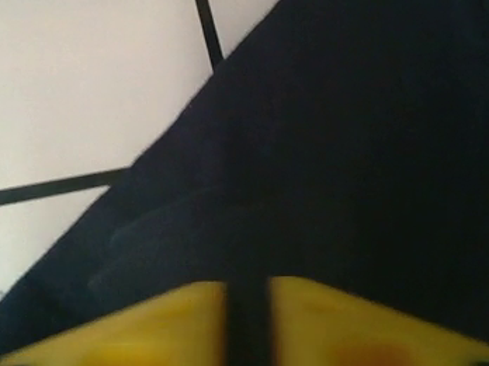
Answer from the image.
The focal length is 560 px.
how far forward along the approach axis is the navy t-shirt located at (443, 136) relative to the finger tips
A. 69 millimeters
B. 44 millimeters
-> A
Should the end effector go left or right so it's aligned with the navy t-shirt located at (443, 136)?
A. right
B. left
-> A
